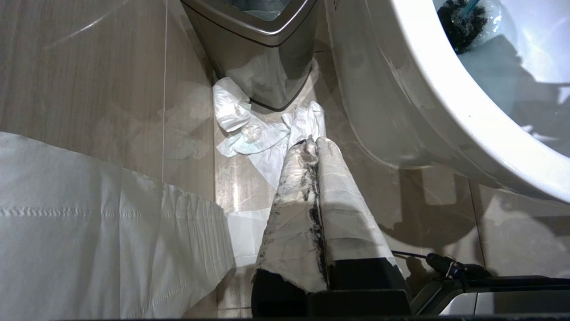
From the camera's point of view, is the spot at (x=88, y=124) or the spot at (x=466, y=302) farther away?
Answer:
The spot at (x=466, y=302).
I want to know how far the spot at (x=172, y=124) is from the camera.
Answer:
47.0 centimetres.
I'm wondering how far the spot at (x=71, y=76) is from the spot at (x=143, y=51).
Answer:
15.9 centimetres.
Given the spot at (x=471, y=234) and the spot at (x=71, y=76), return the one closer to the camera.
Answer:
The spot at (x=71, y=76).
